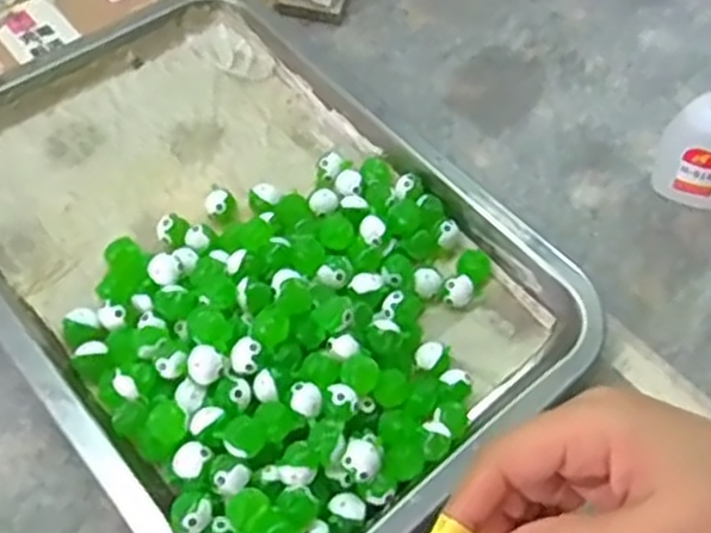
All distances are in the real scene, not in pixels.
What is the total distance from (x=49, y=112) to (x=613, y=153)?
0.302m

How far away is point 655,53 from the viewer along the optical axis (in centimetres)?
49.8

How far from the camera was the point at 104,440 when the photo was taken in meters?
0.347

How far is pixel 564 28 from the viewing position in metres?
0.508

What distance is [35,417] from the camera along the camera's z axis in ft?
1.217

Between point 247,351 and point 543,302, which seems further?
point 543,302

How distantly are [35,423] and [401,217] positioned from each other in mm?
180

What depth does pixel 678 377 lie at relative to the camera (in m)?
0.384

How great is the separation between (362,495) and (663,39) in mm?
337

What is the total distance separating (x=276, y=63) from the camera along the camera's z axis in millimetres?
478

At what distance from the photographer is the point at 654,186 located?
439 mm

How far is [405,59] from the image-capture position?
48.7 cm

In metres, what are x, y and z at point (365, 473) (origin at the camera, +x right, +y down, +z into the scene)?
(0.004, 0.079, 0.333)

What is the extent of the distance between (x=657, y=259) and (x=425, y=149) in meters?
0.128

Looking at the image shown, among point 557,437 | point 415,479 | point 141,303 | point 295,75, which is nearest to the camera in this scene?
point 557,437

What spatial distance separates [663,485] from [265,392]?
15.8cm

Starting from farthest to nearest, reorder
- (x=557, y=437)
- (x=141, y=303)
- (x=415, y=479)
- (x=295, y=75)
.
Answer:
(x=295, y=75) > (x=141, y=303) > (x=415, y=479) > (x=557, y=437)

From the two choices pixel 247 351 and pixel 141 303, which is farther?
pixel 141 303

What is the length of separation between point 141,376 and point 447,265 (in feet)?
0.482

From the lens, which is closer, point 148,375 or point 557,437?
point 557,437

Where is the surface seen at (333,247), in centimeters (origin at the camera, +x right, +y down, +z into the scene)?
(-1.0, -0.9, 39.9)

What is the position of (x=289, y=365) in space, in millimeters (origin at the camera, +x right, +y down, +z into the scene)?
(-27, 41, 362)

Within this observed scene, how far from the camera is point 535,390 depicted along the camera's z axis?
1.179 ft
